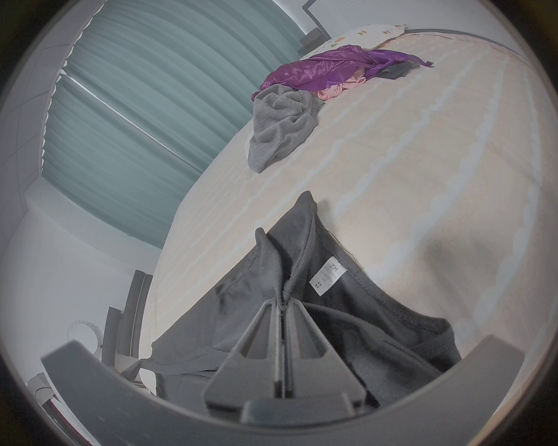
**Question:** Tell me if pixel (176, 272) is nearer to the camera than 60 centimeters. (Y/N)
**Answer:** Y

**Question:** Tell me if pixel (373, 189) is nearer to the camera than 20 centimeters. (Y/N)
**Answer:** Y

**Question:** Tell me if pixel (343, 238) is nearer to the camera than 20 centimeters. (Y/N)
**Answer:** Y

